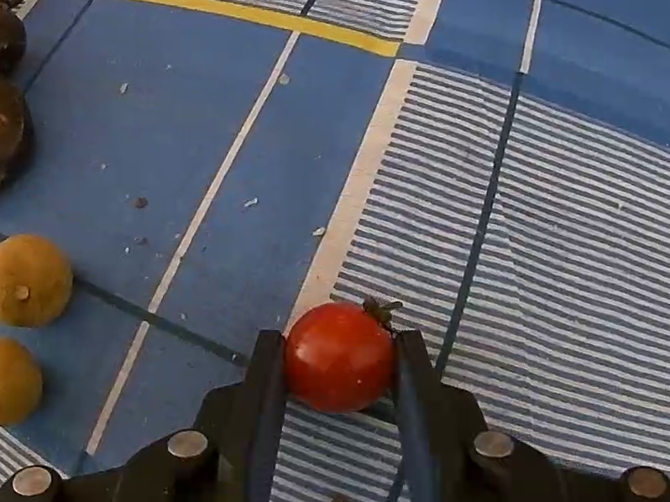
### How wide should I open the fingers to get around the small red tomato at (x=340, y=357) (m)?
0.024

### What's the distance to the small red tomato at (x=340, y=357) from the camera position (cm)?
10.8

